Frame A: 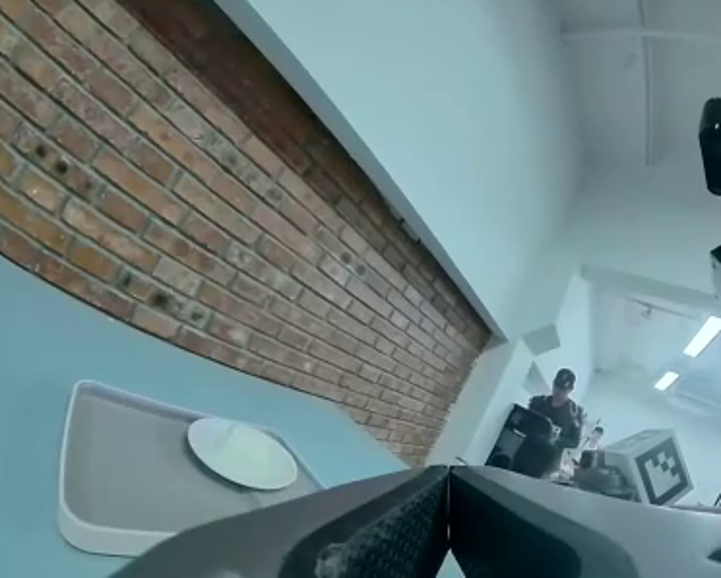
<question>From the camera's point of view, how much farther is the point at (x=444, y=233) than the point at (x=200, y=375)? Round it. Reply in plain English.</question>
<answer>Along the optical axis, the point at (x=444, y=233) is offset behind the point at (x=200, y=375) by 0.40 m.</answer>
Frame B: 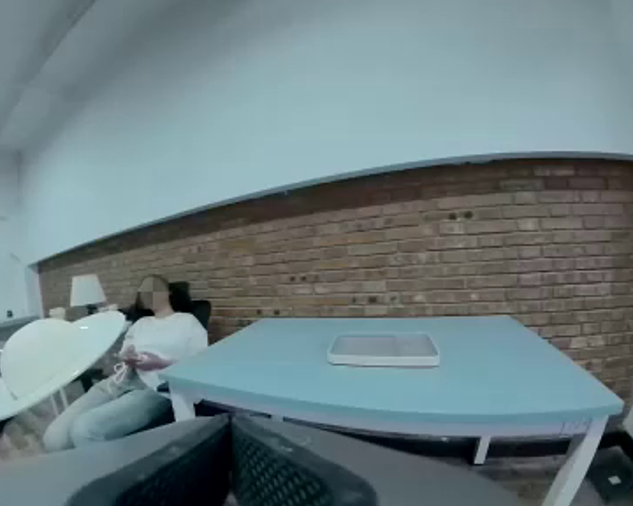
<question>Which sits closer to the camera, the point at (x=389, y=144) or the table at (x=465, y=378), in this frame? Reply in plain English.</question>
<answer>Comparing the point at (x=389, y=144) and the table at (x=465, y=378), the smaller distance from the camera belongs to the table at (x=465, y=378).</answer>
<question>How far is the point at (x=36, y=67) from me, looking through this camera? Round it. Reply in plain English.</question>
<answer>The range from the camera to the point at (x=36, y=67) is 1.25 m.</answer>
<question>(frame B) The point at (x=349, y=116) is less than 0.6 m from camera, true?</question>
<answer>no</answer>
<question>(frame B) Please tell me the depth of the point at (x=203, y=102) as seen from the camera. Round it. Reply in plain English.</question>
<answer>The z-distance from the camera to the point at (x=203, y=102) is 1.38 m.</answer>
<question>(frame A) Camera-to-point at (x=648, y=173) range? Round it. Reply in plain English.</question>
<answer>Seen from the camera, the point at (x=648, y=173) lies at a depth of 1.46 m.</answer>
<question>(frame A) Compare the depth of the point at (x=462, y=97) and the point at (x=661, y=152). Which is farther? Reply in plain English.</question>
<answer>Measured from the camera, the farther of the point at (x=462, y=97) and the point at (x=661, y=152) is the point at (x=661, y=152).</answer>
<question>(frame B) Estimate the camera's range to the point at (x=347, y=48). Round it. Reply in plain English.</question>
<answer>Relative to the camera, the point at (x=347, y=48) sits at a depth of 1.19 m.</answer>
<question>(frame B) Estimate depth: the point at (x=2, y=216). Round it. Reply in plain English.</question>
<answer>The distance from the camera to the point at (x=2, y=216) is 1.85 m.</answer>
